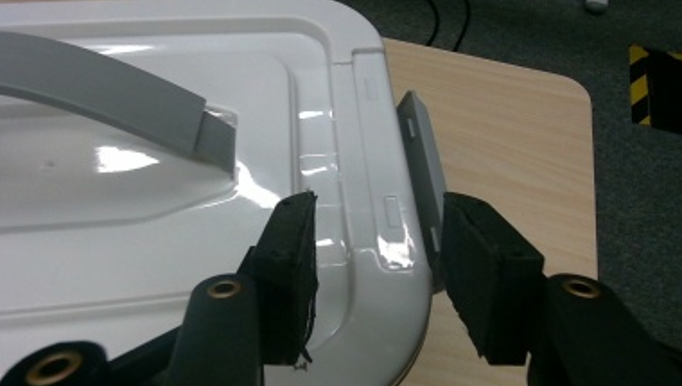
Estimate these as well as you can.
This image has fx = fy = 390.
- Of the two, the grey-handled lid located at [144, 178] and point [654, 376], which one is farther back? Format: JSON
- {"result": "grey-handled lid located at [144, 178]"}
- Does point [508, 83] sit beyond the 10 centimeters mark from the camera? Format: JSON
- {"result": true}
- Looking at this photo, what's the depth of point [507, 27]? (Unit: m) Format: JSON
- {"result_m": 1.328}
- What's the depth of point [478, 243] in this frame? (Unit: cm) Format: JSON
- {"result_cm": 7.8}
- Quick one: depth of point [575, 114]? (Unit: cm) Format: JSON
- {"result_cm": 31.9}
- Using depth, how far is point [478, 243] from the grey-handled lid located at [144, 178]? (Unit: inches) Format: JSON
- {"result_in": 6.3}
